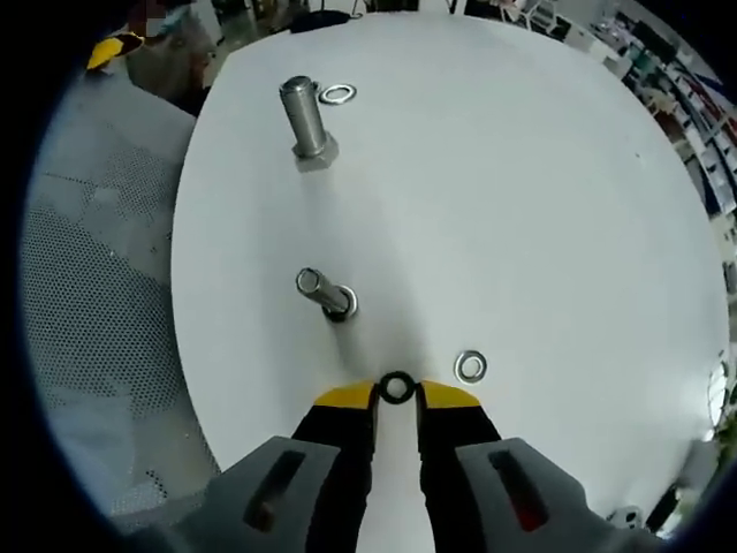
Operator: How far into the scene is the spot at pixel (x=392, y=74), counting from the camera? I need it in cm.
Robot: 19.4 cm.
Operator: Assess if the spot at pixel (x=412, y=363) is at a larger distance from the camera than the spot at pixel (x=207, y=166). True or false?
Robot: False.
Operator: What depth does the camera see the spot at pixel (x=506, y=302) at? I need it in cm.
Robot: 13.6 cm.
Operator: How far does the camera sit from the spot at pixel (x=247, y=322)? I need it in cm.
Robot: 13.3 cm.
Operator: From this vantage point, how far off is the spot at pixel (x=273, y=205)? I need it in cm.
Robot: 15.3 cm.
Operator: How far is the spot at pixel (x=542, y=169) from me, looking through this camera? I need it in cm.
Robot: 16.3 cm.
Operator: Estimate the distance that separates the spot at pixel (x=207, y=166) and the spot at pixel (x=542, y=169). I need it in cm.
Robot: 30.2 cm.
